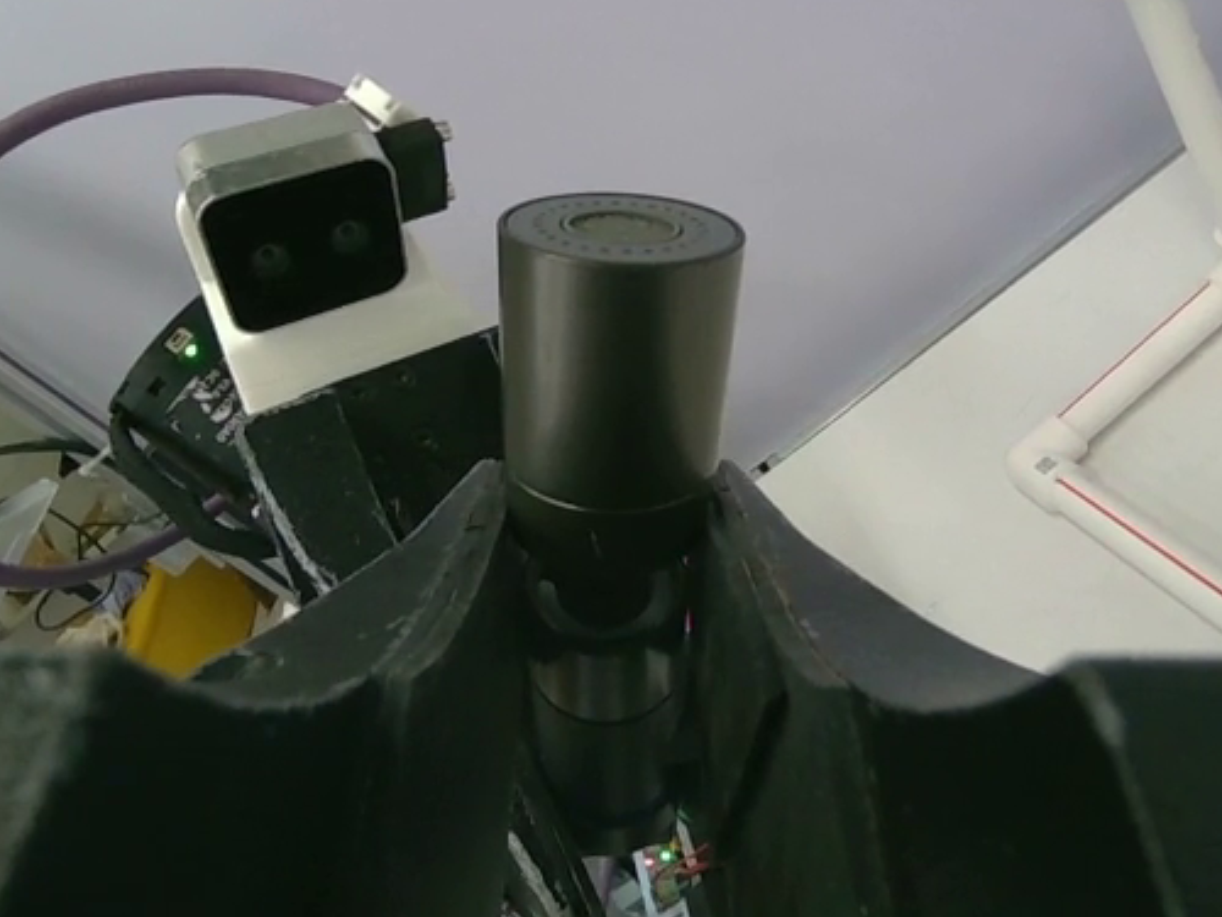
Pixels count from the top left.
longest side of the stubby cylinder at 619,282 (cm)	4.7
